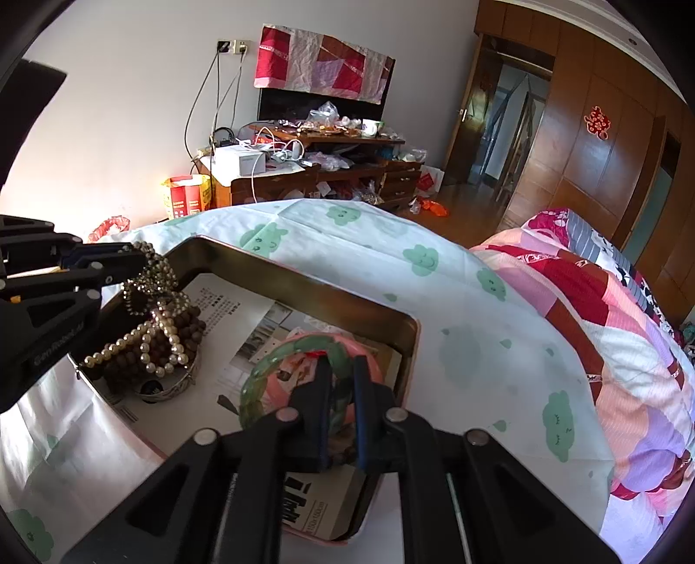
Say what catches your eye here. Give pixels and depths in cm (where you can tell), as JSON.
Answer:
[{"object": "chain", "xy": [152, 269]}, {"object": "cluttered wooden TV cabinet", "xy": [315, 170], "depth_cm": 118.0}, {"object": "patchwork quilt", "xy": [630, 326]}, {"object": "green jade bangle", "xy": [269, 369]}, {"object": "pink bangle", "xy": [369, 360]}]

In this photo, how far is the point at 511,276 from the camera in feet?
1.426

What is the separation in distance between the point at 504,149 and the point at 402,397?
5.168m

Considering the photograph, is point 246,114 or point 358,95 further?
point 358,95

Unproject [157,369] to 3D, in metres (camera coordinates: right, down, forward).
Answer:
(-0.114, 0.047, 0.135)

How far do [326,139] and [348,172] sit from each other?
0.270m

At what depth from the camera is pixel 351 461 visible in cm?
13.8

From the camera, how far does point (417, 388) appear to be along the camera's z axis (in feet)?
0.616

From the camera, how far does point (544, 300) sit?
36.5cm

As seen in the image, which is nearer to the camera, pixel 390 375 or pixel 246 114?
pixel 390 375

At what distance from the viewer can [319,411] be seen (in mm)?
75

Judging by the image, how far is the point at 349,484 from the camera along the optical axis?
12.7cm

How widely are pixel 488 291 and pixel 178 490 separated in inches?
12.89

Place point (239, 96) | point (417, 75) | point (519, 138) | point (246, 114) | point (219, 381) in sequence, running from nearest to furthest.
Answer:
1. point (219, 381)
2. point (239, 96)
3. point (246, 114)
4. point (417, 75)
5. point (519, 138)

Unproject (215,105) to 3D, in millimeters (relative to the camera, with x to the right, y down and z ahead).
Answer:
(-629, -968, 990)

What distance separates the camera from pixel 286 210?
0.330m

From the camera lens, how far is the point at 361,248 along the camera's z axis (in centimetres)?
30.3

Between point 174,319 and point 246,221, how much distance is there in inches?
7.07
